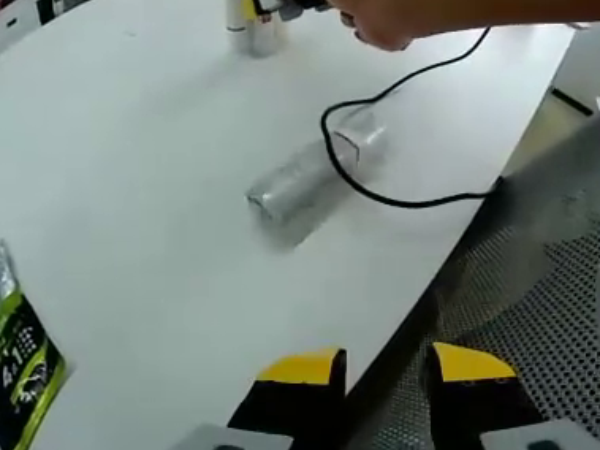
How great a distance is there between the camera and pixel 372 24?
19.5 centimetres

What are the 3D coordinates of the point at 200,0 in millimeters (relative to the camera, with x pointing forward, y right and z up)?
(541, -228, 428)

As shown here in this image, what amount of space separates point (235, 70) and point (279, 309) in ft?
0.92

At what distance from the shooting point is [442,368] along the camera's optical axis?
0.09 meters

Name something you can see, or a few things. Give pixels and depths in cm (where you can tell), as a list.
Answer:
- counter (146, 175): 25.7 cm
- clear-capped bottle (317, 171)

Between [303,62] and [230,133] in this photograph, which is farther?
[303,62]

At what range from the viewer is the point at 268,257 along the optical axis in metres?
0.21

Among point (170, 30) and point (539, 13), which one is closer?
point (539, 13)

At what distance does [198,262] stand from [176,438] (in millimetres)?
110

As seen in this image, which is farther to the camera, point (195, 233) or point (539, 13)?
point (195, 233)

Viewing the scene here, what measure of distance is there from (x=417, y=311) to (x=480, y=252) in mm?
63

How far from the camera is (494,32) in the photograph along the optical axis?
0.48m

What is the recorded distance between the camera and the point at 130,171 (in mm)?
259

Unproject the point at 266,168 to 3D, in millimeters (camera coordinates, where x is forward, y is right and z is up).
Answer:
(258, -27, 43)

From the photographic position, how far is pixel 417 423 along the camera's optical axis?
14.8cm

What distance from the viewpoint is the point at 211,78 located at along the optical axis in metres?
0.34

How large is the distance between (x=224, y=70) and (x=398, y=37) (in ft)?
0.74

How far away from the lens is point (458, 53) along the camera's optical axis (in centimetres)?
40.0
